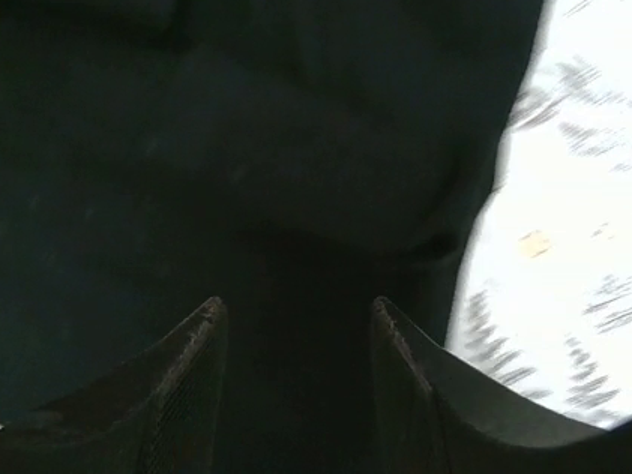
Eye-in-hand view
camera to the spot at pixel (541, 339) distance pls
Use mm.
212 mm.
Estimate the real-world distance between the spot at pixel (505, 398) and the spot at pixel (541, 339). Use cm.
13.8 cm.
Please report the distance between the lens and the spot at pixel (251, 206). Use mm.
216 mm.
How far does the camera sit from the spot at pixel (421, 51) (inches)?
8.2 in.
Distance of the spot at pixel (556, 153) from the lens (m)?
0.213 m.
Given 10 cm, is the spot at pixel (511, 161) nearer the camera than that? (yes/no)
No.
